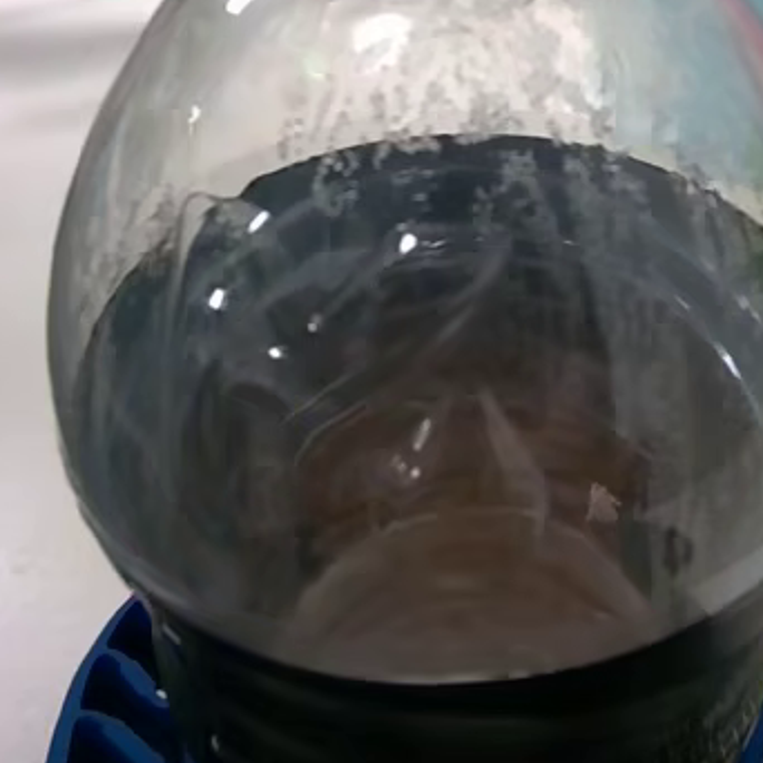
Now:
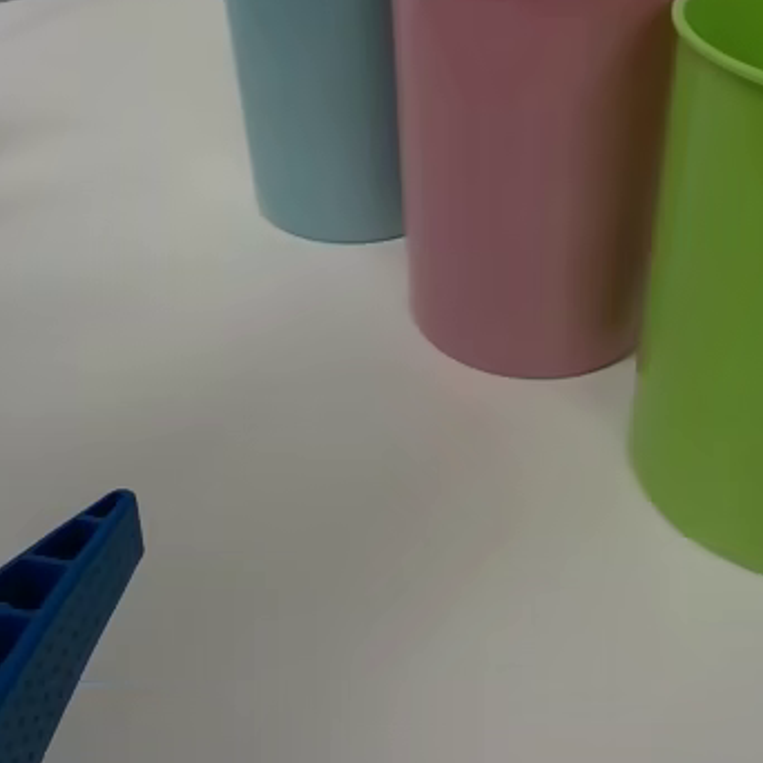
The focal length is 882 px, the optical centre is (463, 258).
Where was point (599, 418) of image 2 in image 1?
out of view
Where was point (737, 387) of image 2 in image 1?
out of view
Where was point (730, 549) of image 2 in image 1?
out of view
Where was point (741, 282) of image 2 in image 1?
out of view
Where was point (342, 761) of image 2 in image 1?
out of view
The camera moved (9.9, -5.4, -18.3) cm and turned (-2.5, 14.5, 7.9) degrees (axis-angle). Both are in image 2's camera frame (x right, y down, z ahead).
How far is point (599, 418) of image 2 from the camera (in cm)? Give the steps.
Same point in image 1: out of view, so can't triangulate
Estimated depth ≈ 45.7 cm
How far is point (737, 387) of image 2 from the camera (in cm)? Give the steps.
Same point in image 1: out of view, so can't triangulate
Estimated depth ≈ 33.6 cm
